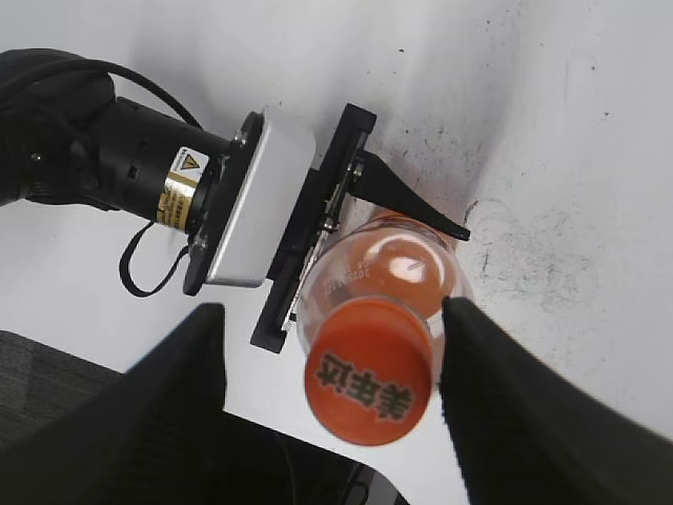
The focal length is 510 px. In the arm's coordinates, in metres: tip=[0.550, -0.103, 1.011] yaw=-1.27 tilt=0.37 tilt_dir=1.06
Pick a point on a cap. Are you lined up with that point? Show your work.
Cap: at (370, 370)
Spot straight below the gripper: (333, 340)
Error right in the picture ≈ 0.011 m
Error up in the picture ≈ -0.003 m
Picture right, in the arm's axes = (cos(yaw), sin(yaw)) = (cos(-1.27), sin(-1.27)) = (0.296, -0.955)
Picture up, in the arm's axes = (-sin(yaw), cos(yaw)) = (0.955, 0.296)
Move = error right · picture right + error up · picture up = 0.011 · (0.296, -0.955) + (-0.003) · (0.955, 0.296) = (0.000, -0.011) m
Target = tip + move = (0.550, -0.103) + (0.000, -0.011) = (0.550, -0.114) m
Distance to move = √(0.000² + (-0.011)²) = 0.011 m
Lined up (within 0.02 m)? 0.011 < 0.02, so yes
